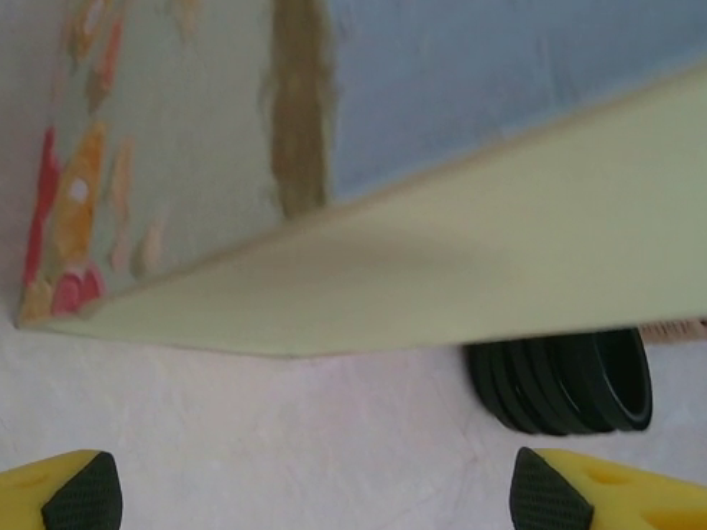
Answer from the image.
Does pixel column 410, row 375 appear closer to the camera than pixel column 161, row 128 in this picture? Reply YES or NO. NO
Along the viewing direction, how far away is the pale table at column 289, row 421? 23.4 cm
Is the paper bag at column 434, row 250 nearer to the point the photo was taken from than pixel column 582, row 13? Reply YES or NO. NO
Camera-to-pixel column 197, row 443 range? 20.3 cm
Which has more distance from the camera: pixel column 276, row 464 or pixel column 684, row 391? pixel column 684, row 391
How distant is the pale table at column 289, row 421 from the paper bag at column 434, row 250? 17.1 cm
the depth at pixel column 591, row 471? 8.1 cm
